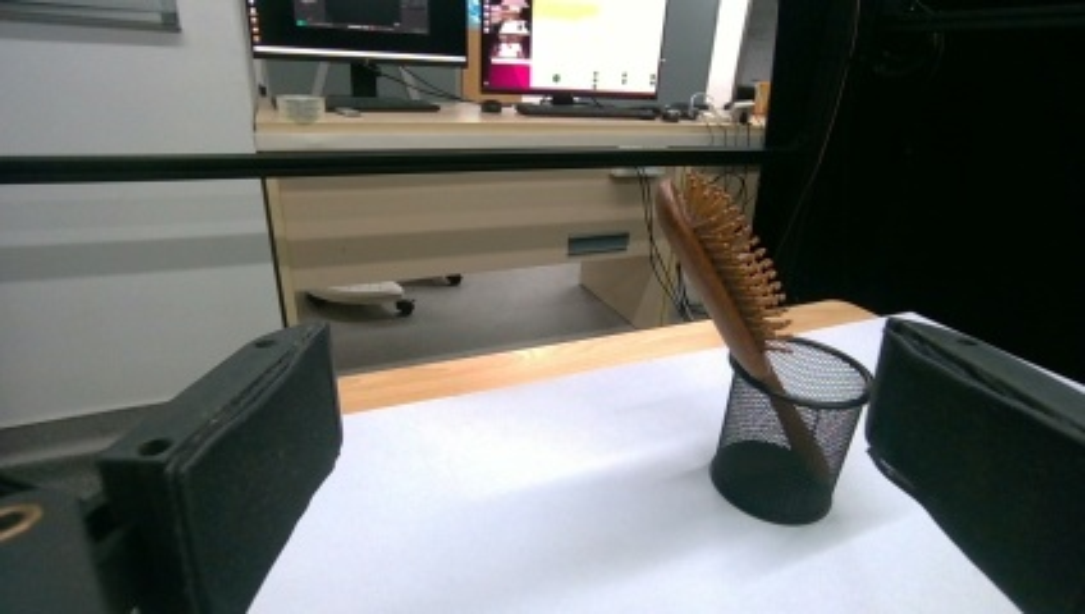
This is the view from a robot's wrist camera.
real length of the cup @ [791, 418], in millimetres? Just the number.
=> 126
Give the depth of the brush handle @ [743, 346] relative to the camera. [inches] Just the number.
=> 12.6
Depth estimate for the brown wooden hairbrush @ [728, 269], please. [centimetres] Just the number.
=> 30.4
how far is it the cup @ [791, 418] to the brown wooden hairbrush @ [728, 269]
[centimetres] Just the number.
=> 10.3
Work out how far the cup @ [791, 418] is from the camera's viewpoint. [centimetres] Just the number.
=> 33.1
